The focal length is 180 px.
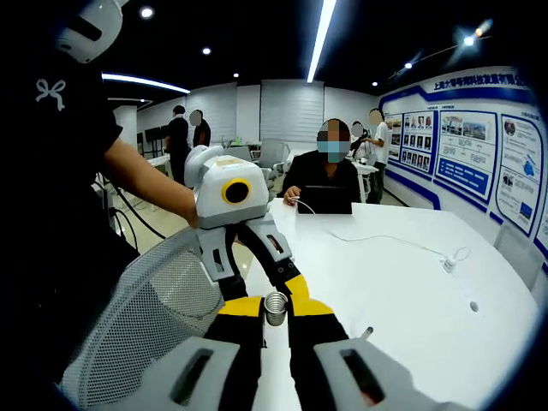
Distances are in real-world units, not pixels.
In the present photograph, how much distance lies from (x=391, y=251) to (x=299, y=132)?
14.880 ft

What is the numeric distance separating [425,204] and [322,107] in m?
3.426

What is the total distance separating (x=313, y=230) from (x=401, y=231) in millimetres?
354

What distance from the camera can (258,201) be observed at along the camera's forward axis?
0.186 meters

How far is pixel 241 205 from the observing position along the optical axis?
0.580 feet

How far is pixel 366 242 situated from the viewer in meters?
0.514

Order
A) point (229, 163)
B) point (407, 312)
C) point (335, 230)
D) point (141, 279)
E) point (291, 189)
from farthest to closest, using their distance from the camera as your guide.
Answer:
1. point (291, 189)
2. point (335, 230)
3. point (407, 312)
4. point (141, 279)
5. point (229, 163)

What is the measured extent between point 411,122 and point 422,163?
874 millimetres

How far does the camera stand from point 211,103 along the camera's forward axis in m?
4.213

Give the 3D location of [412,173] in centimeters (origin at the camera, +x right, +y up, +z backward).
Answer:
(253.3, 73.1, -263.1)

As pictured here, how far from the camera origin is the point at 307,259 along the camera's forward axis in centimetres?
44.7

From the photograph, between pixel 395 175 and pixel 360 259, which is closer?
pixel 360 259

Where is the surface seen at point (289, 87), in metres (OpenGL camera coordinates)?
(0.340, 3.299, -3.948)

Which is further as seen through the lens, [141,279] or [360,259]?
[360,259]

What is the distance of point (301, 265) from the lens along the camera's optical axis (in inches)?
16.69

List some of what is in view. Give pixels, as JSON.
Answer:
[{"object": "mesh chair", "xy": [163, 317]}, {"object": "spring", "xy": [275, 308]}]

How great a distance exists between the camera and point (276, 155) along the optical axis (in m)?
3.244

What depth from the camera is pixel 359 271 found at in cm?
39.5
